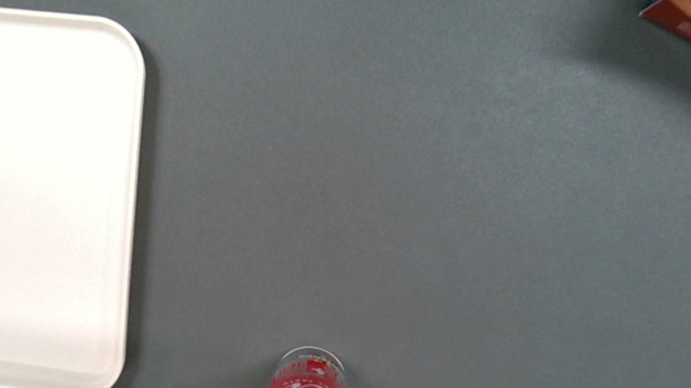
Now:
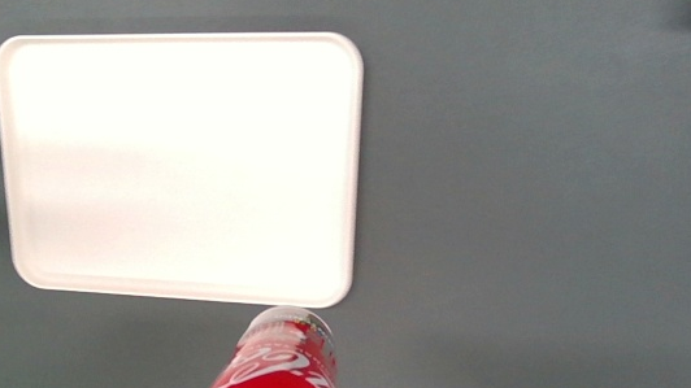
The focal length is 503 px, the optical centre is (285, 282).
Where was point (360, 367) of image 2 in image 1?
out of view
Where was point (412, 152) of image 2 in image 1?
[213, 192]
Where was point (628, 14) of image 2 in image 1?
[490, 37]
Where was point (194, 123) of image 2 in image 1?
out of view
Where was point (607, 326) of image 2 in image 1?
out of view
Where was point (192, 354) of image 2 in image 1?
out of view
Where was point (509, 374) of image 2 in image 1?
out of view
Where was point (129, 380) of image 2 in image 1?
out of view
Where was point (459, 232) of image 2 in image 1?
[274, 307]
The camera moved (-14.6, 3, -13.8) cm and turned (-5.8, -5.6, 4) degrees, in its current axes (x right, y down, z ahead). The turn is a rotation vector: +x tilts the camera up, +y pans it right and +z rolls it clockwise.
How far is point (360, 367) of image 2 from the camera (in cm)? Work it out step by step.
Same point in image 1: out of view, so can't triangulate
Depth by eye ≈ 54.7 cm
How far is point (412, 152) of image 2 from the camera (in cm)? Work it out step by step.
Same point in image 1: (213, 192)
Lens distortion: small
Without the rotation = (213, 192) rotated by (5.8, 5.6, -4) degrees = (254, 143)
Parallax in x = 254 - 412 = -158 px
Pixels from centre = 254 - 285 = -31 px
Depth = (focal length × move right - pixels from centre × move ahead) / parallax = (503 × (-14.6) - (-31) × (-13.8)) / (-158) = (-7343.8 - 427.8) / (-158) = -7771.6 / (-158) = 49.2 cm
